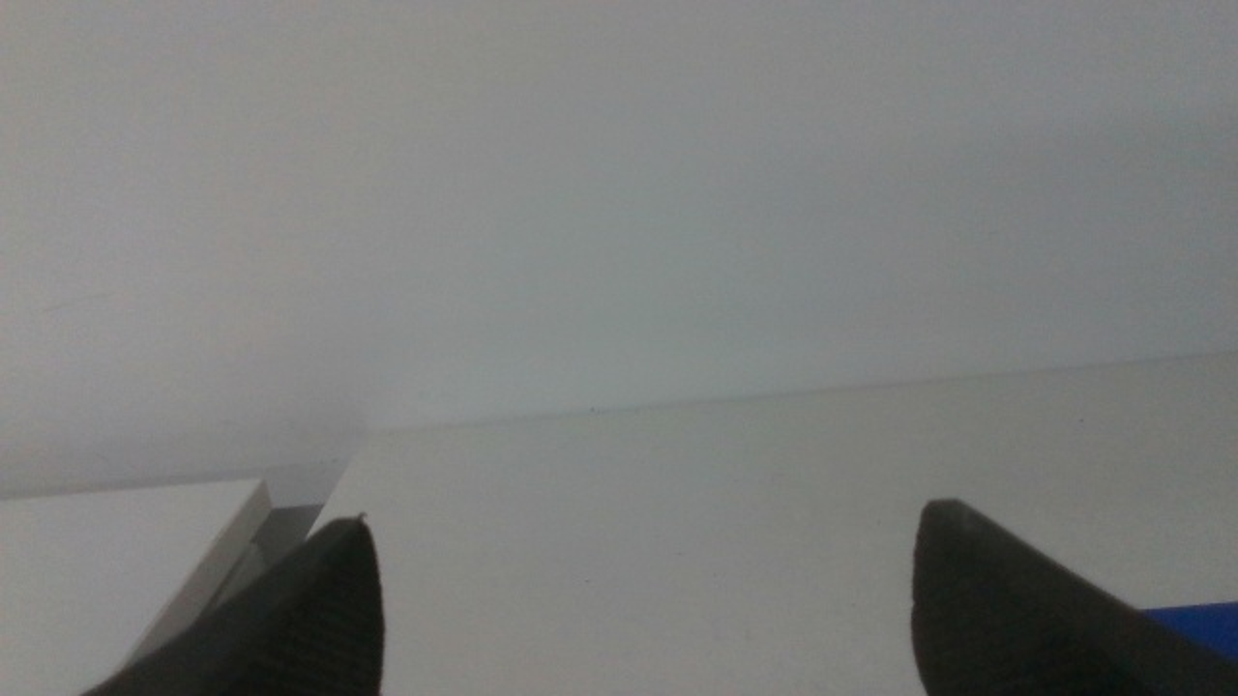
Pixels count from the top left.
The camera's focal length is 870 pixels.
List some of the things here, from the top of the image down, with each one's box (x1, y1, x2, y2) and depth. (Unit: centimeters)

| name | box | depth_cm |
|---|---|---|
| white cabinet | [321, 356, 1238, 696] | 48.5 |
| white cabinet | [0, 481, 271, 696] | 51.3 |

